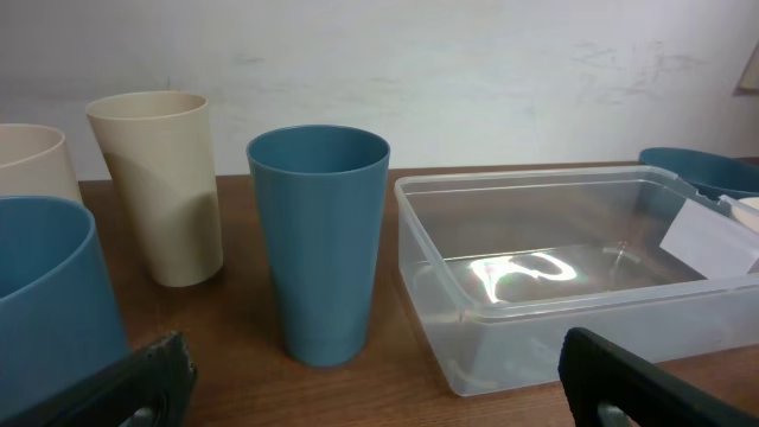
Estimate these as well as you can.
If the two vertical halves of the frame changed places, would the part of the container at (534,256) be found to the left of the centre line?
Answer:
yes
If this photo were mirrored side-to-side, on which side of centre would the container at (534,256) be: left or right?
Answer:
left
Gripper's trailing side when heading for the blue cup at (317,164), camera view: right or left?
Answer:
right
